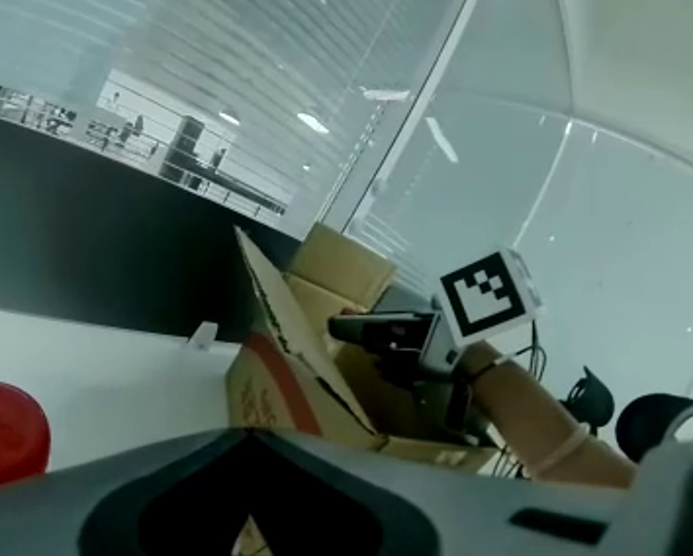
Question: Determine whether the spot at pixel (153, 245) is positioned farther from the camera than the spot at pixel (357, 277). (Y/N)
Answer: N

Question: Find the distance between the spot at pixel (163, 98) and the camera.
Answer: about 315 millimetres

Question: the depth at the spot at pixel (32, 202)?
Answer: about 201 millimetres

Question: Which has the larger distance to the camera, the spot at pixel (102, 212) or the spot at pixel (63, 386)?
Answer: the spot at pixel (102, 212)

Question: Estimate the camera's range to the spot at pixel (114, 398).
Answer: about 264 millimetres

